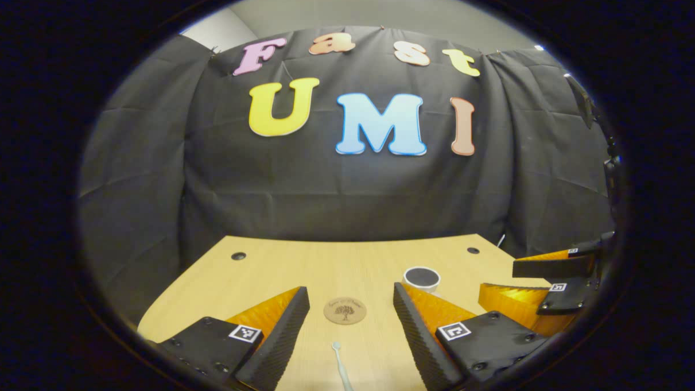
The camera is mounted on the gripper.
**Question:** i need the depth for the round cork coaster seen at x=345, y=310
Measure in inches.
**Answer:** 14.6 in or so.

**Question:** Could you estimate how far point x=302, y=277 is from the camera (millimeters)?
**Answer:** The camera is 509 mm from point x=302, y=277.

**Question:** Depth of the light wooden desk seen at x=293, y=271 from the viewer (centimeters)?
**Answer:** I'd estimate 53.3 cm.

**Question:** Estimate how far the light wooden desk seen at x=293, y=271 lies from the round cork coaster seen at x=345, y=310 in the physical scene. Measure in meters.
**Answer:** About 0.239 m.

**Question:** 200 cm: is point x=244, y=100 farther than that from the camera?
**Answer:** no

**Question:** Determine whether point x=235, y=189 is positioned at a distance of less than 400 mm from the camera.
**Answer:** no

